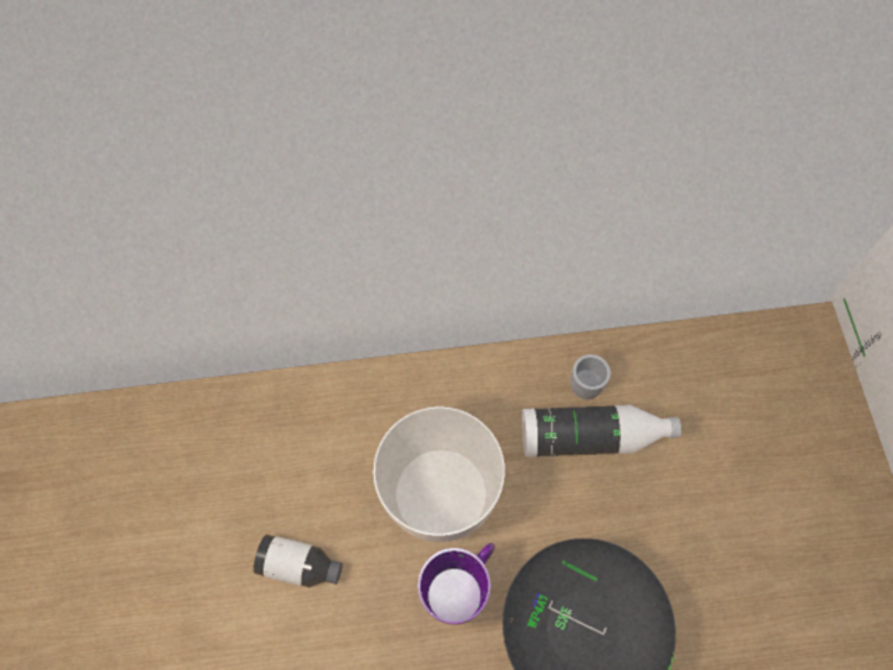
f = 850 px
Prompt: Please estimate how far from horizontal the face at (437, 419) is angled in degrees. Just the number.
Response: 86

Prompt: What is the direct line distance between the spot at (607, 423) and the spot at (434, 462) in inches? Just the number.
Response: 10.2

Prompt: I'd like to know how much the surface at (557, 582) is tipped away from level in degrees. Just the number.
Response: 22

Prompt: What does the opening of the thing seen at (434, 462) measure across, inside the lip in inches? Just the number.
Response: 6.6

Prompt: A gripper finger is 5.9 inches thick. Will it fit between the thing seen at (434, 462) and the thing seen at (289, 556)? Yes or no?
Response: no

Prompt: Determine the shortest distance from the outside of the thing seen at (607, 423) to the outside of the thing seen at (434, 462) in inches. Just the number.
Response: 2.1

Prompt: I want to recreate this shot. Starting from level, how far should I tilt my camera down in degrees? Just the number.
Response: 66

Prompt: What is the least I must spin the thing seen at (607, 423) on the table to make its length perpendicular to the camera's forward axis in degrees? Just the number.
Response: 2

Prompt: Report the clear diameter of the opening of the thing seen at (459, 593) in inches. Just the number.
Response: 3.4

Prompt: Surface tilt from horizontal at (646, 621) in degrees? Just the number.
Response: 30

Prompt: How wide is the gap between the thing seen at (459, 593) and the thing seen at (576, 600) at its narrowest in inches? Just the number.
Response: 1.0

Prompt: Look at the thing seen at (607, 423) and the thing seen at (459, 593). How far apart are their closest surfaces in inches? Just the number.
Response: 5.6

